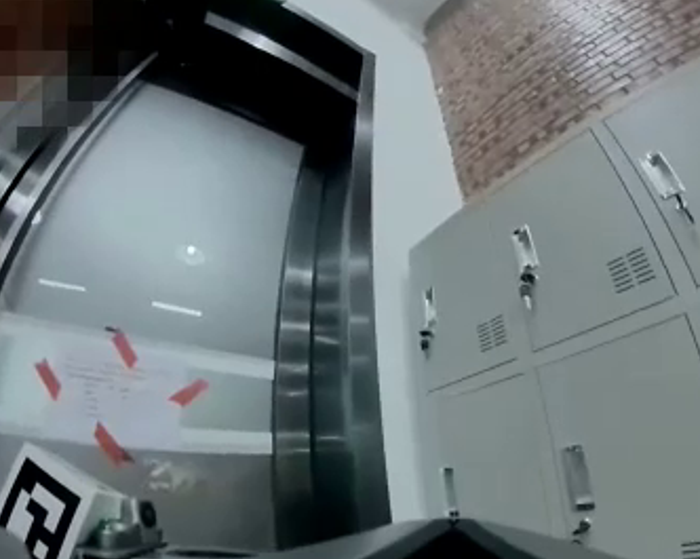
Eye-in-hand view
Camera distance of the lockers @ 688,355? Roughly 254mm
Is point 540,325 nearer than 790mm to the camera or not? Return a boolean. True
Depth-wise, which is further back, point 435,490 or point 483,112? Point 483,112
